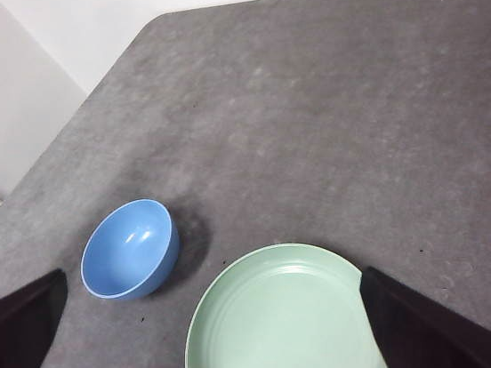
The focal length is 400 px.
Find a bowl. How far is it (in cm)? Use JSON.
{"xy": [131, 249], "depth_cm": 55.8}
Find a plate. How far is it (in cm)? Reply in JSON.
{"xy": [286, 324], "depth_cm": 40.3}
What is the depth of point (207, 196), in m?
0.564
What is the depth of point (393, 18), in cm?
60.0
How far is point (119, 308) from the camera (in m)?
0.520
